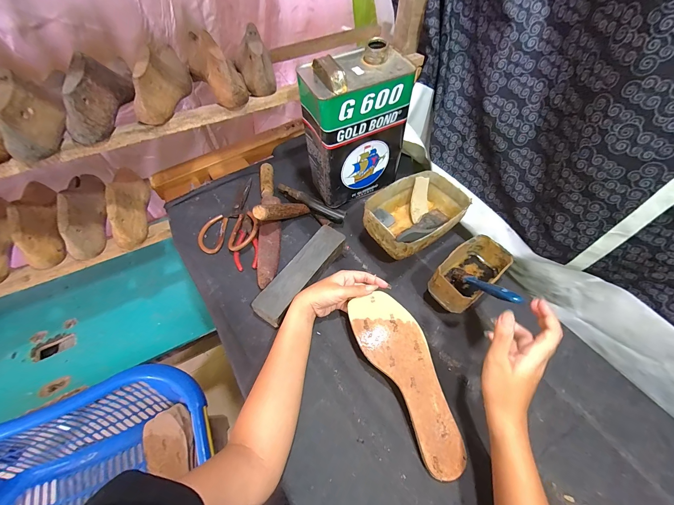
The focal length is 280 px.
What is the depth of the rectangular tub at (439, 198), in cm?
52.9
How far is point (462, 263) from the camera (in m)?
0.431
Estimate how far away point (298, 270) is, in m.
0.462
